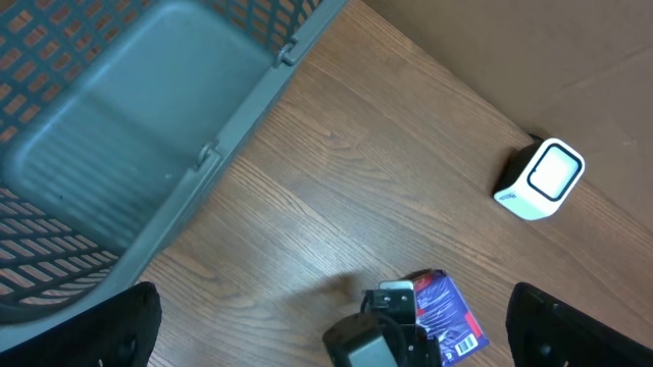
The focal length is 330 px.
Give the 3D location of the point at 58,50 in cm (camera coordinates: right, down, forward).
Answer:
(-33.2, -16.6, 40.4)

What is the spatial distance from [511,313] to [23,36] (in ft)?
1.66

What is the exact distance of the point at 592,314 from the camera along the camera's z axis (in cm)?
61.0

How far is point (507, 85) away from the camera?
0.60m

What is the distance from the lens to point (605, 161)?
1.984 ft

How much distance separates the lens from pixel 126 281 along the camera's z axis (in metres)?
0.20

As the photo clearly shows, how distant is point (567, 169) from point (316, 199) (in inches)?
16.76

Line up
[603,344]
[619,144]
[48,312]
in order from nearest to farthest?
1. [603,344]
2. [48,312]
3. [619,144]

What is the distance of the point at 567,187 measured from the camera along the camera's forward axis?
556 mm

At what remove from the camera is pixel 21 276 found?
26.0 cm

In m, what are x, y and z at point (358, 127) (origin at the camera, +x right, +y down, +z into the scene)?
(0.052, -0.098, 0.569)

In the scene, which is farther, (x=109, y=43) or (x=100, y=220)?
(x=109, y=43)

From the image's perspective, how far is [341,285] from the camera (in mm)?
510

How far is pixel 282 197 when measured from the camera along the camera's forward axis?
0.52 meters

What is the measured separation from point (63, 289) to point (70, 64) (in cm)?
32.3

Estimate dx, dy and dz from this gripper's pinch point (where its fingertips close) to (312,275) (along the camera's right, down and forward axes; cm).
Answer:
(-2.3, 10.4, 40.7)

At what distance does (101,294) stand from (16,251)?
158 mm

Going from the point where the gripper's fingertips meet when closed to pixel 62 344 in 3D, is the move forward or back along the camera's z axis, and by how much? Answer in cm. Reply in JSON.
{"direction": "back", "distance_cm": 3.1}

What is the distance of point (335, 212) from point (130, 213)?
0.962 feet

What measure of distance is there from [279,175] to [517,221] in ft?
1.46

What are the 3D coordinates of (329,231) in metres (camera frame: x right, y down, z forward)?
(0.001, 0.074, 0.522)

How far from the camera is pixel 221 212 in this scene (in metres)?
0.49

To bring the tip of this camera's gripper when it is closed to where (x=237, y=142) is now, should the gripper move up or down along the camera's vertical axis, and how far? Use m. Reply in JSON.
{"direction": "up", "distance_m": 0.065}

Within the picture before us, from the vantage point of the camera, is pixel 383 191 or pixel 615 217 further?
pixel 615 217

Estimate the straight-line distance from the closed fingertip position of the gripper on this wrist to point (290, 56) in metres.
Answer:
0.21

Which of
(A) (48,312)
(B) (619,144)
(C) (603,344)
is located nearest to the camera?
(C) (603,344)

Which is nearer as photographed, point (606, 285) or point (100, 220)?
point (100, 220)
